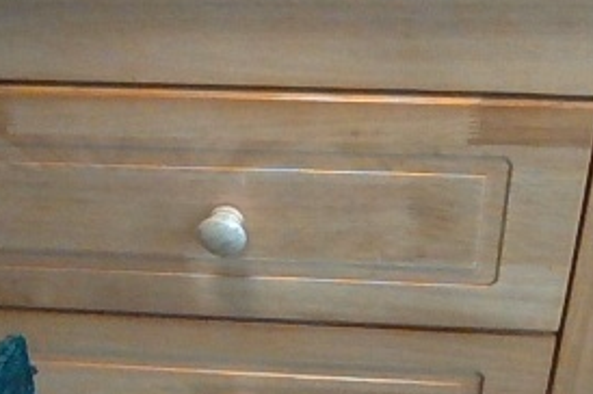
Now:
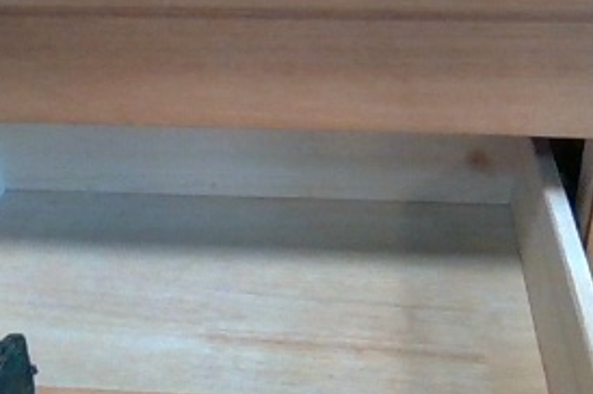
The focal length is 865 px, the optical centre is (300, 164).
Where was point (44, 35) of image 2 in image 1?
out of view
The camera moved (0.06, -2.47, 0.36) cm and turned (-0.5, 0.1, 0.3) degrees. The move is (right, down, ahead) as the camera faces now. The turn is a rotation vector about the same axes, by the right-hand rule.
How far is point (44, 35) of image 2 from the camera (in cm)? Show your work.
In image 1: out of view, so can't triangulate
Depth ≈ 40.3 cm
